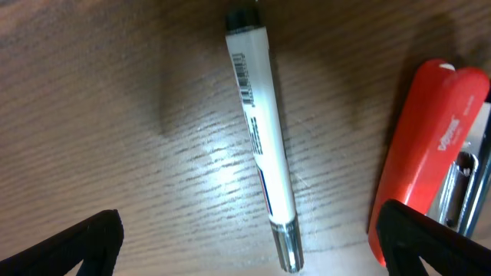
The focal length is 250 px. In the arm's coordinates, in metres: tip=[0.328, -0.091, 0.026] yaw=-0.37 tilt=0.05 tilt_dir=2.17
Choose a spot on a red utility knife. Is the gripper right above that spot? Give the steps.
Red utility knife: pixel (447, 95)
Going straight down, the gripper lands at: (246, 173)
Offset right in the image ≈ 0.072 m
Offset up in the image ≈ 0.048 m
Image right, in the arm's axes = (cos(yaw), sin(yaw)) = (cos(-0.37), sin(-0.37)) = (0.932, -0.362)
Image up, in the arm's axes = (-sin(yaw), cos(yaw)) = (0.362, 0.932)
Move = offset right · image right + offset up · image up = 0.072 · (0.932, -0.362) + 0.048 · (0.362, 0.932) = (0.084, 0.019) m
Target = tip + move = (0.328, -0.091) + (0.084, 0.019) = (0.412, -0.072) m
Length of the move = √(0.084² + 0.019²) = 0.086 m
Lined up (within 0.02 m)? 0.086 ≥ 0.02, so no
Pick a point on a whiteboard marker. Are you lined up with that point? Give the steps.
Whiteboard marker: pixel (248, 45)
Going straight down, the gripper lands at: (246, 173)
Offset right in the image ≈ 0.001 m
Offset up in the image ≈ 0.064 m
Image right, in the arm's axes = (cos(yaw), sin(yaw)) = (cos(-0.37), sin(-0.37)) = (0.932, -0.362)
Image up, in the arm's axes = (-sin(yaw), cos(yaw)) = (0.362, 0.932)
Move = offset right · image right + offset up · image up = 0.001 · (0.932, -0.362) + 0.064 · (0.362, 0.932) = (0.024, 0.059) m
Target = tip + move = (0.328, -0.091) + (0.024, 0.059) = (0.352, -0.032) m
Length of the move = √(0.024² + 0.059²) = 0.064 m
Lined up (within 0.02 m)? 0.064 ≥ 0.02, so no
